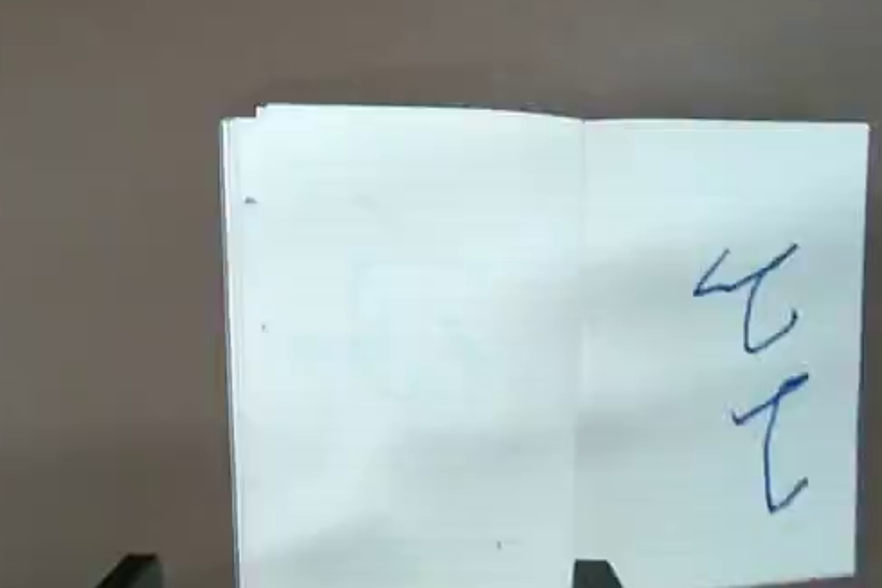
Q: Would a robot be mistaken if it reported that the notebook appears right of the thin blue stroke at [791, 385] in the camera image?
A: yes
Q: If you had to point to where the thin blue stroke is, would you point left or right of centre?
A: right
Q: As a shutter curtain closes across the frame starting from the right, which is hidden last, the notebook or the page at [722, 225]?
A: the notebook
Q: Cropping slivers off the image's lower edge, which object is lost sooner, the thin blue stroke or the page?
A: the thin blue stroke
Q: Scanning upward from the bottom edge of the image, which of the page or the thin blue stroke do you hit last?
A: the page
